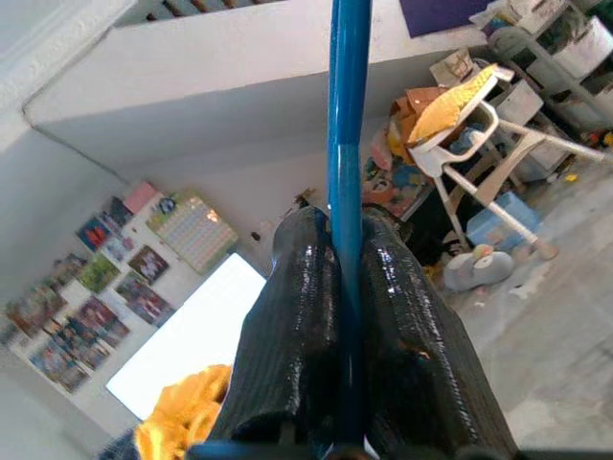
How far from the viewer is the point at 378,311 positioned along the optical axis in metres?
0.064

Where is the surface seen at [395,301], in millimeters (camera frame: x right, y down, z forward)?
(15, 12, 64)

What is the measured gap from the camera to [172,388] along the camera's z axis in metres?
0.666

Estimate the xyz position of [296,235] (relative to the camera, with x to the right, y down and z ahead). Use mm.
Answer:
(-2, 2, 79)

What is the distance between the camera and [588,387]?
102.6 cm

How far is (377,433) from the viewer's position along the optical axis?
0.065 meters

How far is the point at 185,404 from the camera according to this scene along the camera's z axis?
0.647m

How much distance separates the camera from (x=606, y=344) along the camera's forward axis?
107.5 cm

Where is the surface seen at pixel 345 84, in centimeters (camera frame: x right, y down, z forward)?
(0.8, -3.0, 8.2)

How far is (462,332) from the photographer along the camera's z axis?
6.2 cm

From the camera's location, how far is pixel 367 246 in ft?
0.254

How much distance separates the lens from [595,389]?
1.007 meters
